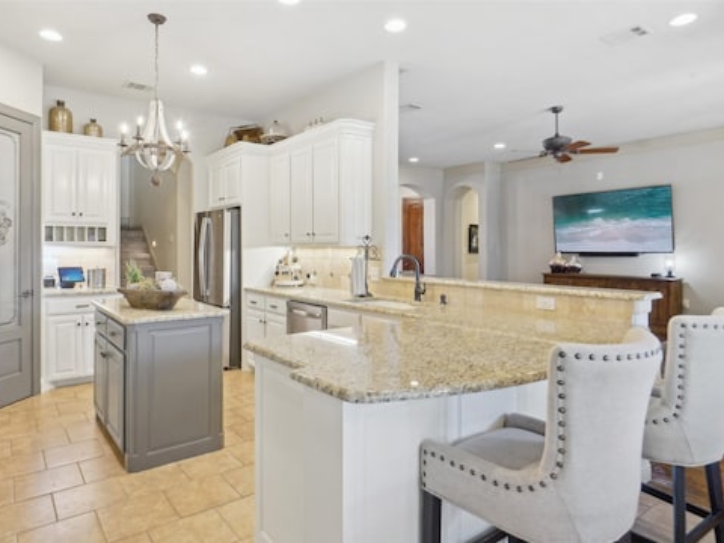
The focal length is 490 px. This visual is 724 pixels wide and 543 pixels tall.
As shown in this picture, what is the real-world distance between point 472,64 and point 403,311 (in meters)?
2.53

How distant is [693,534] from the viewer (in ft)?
6.11

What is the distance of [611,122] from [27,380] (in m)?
7.47

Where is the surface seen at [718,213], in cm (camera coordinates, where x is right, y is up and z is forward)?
(493, 80, 699)

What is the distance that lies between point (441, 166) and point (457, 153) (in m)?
1.45

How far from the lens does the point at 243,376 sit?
5.08m

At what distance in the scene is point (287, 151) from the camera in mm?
5081

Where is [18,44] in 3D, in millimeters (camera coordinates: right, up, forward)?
(-2889, 1909, 3956)

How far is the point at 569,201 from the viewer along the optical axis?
858cm

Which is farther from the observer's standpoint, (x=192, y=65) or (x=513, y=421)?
(x=192, y=65)

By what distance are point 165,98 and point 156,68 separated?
34.5 inches

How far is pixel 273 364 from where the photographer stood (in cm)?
177

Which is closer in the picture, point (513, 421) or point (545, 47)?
point (513, 421)

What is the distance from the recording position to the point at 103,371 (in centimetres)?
334

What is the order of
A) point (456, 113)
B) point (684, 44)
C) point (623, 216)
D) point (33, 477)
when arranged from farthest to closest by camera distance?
point (623, 216)
point (456, 113)
point (684, 44)
point (33, 477)

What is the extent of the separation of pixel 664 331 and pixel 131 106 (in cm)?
768

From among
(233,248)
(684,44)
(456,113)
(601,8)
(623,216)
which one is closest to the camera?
(601,8)

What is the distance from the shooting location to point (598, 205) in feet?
26.9

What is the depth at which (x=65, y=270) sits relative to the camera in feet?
15.8

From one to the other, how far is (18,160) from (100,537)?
3.42 metres

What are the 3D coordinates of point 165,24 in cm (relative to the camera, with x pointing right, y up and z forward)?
(-150, 188, 363)

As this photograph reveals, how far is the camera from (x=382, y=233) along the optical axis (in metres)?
4.40

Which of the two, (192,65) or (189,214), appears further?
(189,214)
